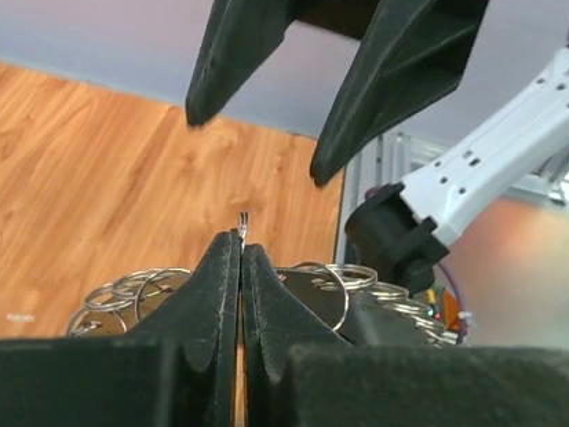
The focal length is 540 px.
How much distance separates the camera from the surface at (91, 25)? ~0.760 m.
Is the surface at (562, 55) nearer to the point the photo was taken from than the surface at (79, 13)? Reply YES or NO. YES.
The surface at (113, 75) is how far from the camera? ~0.816 m.
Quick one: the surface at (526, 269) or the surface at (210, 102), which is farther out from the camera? The surface at (526, 269).
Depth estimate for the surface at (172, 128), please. ~0.731 m.
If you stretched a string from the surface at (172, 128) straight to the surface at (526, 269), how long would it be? ~0.490 m.
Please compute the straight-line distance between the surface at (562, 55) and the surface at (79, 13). ~0.626 m.
